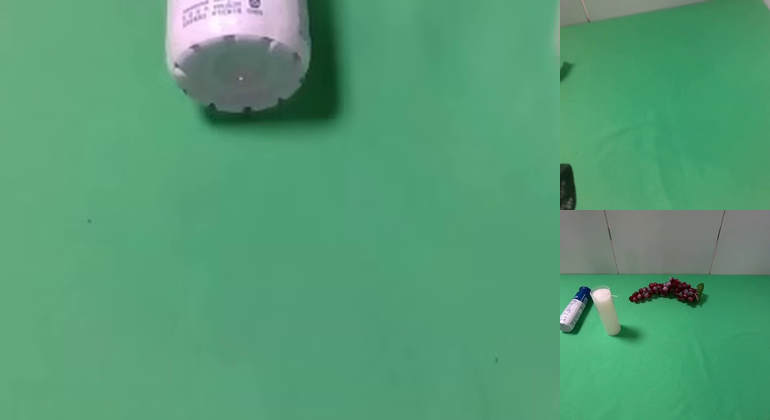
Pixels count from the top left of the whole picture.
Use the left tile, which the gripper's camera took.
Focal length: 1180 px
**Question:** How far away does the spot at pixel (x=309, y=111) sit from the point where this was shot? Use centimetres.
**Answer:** Around 41.4 cm.

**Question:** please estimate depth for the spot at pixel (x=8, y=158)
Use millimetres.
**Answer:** Around 410 mm.

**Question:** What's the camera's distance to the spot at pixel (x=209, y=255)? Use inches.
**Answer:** Around 14.9 in.

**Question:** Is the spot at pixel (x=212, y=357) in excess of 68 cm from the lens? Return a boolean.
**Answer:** False

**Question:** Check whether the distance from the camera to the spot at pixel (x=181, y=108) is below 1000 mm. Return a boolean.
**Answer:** True

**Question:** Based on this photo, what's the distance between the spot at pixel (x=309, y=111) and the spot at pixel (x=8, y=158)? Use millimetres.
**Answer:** Around 104 mm.

